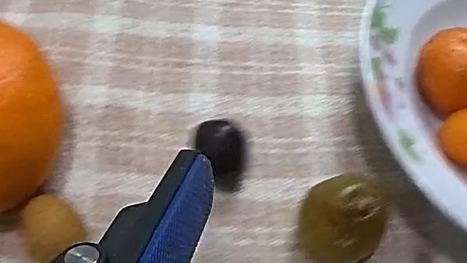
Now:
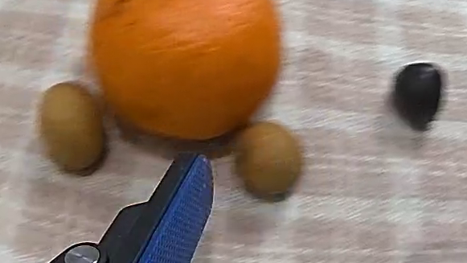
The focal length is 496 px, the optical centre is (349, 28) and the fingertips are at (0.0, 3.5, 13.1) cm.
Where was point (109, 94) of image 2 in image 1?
out of view
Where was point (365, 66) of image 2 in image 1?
[171, 119]
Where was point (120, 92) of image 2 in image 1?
out of view
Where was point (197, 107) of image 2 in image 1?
out of view
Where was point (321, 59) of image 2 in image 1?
[123, 115]
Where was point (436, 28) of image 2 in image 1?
[263, 66]
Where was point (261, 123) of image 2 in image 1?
[41, 197]
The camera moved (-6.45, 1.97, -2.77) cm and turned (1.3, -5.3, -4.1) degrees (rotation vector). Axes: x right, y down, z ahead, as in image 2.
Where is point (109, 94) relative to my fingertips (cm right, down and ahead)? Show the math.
Match in image 1: out of view, so can't triangulate
Depth by eye ≈ 15.1 cm
Right of the camera ≈ -8.0 cm
Down from the camera ≈ 2.2 cm
Offset = (right, down, depth) - fingertips = (-8.0, 2.2, 15.1) - (0.0, 3.5, 13.1) = (-8.0, -1.3, 2.0) cm
Between the fingers? no
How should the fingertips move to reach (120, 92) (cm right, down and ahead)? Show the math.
Match in image 1: out of view, so can't triangulate
Depth by eye ≈ 14.8 cm
Right of the camera ≈ -7.4 cm
Down from the camera ≈ 2.0 cm
Offset = (right, down, depth) - fingertips = (-7.4, 2.0, 14.8) - (0.0, 3.5, 13.1) = (-7.4, -1.5, 1.7) cm
Between the fingers? no
